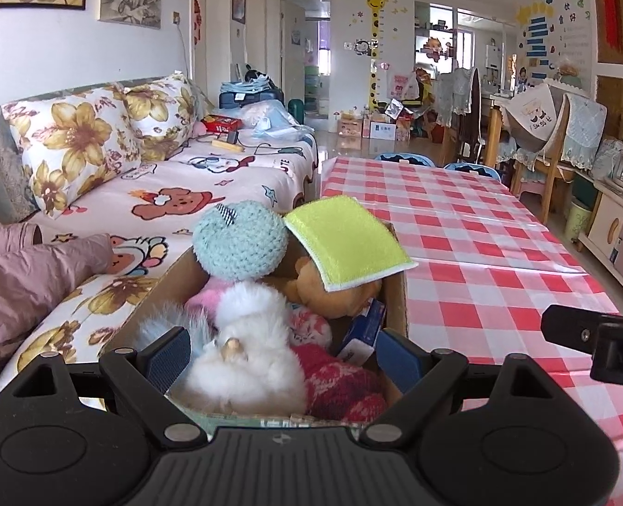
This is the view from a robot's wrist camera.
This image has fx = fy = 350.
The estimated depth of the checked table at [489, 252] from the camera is 567 millimetres.
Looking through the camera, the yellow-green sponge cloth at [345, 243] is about 297 millimetres away.
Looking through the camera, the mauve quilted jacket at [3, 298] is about 329 millimetres away.
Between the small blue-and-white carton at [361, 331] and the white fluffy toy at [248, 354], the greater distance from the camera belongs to the small blue-and-white carton.
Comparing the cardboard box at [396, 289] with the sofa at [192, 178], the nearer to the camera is the cardboard box.
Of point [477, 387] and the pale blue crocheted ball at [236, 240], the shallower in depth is point [477, 387].
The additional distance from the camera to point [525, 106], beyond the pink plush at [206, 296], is 1308 millimetres.
